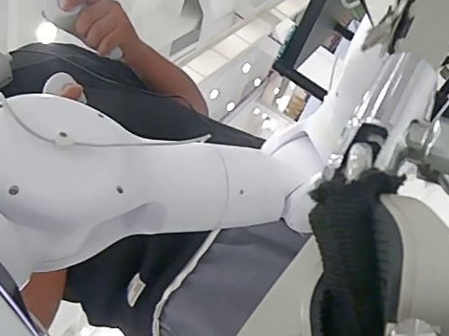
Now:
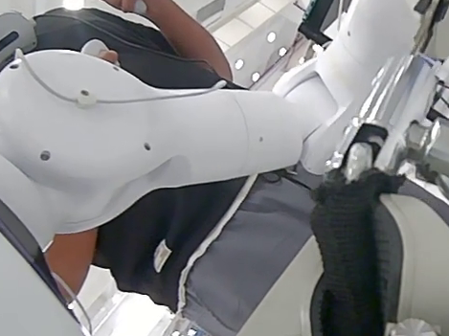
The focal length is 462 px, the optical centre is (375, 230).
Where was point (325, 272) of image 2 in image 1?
on the gripper
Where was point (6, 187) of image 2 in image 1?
out of view
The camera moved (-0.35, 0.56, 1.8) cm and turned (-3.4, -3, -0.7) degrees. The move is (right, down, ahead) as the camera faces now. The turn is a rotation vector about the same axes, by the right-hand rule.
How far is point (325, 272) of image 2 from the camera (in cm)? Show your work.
Same point in image 1: it moves with the camera, so can't triangulate
Estimated depth ≈ 10.3 cm
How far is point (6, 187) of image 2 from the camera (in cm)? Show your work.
Same point in image 1: out of view, so can't triangulate
Estimated depth ≈ 28.7 cm
